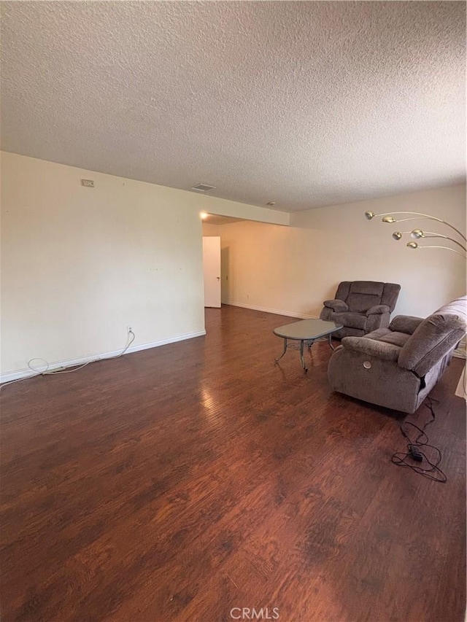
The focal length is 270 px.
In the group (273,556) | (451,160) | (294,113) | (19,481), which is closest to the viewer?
(273,556)

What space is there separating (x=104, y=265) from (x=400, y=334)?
398cm

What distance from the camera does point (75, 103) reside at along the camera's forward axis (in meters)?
1.94

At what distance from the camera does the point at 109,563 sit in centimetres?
126

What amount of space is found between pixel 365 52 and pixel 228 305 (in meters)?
6.90

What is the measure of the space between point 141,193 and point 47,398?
2945mm

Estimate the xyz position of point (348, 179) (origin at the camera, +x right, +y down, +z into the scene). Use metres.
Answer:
(1.63, -1.86, 3.82)

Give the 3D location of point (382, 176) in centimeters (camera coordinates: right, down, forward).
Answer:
(203, -184, 367)

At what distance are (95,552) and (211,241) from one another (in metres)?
7.02

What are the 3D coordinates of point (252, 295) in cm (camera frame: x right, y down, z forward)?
(54, -43, 758)

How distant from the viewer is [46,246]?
10.6 feet

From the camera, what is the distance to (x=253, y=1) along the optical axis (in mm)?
1180

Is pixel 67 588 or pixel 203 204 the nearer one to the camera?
pixel 67 588

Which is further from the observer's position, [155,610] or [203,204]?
[203,204]

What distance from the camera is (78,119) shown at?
7.09ft

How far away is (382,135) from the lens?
2467 mm

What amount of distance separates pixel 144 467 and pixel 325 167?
364 cm

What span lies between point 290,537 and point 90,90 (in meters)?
2.94

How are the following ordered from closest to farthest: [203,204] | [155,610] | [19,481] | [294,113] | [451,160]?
1. [155,610]
2. [19,481]
3. [294,113]
4. [451,160]
5. [203,204]

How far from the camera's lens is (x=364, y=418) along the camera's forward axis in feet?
7.95

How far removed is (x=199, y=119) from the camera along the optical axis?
2.16 m

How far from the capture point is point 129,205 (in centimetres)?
388

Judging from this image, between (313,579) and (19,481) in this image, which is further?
(19,481)
